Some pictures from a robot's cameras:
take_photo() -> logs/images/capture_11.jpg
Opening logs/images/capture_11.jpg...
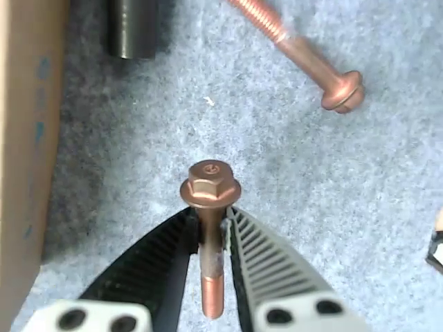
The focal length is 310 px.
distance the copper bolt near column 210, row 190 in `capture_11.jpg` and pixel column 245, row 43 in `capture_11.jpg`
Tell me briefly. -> Best guess: 69 mm.
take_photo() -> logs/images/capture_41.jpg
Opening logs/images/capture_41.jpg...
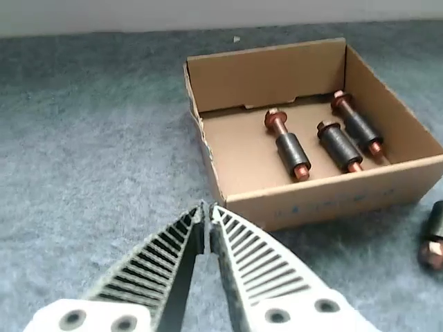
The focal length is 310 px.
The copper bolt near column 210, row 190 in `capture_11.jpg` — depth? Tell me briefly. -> The camera is 106 mm from the copper bolt near column 210, row 190 in `capture_11.jpg`.
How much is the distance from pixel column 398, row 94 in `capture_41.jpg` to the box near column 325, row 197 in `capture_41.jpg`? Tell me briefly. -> approx 192 mm
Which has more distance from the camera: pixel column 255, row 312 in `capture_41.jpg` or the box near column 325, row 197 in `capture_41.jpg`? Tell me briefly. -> The box near column 325, row 197 in `capture_41.jpg`, I'd say.
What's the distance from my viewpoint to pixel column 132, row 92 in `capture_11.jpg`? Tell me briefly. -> It's roughly 138 mm from the lens.
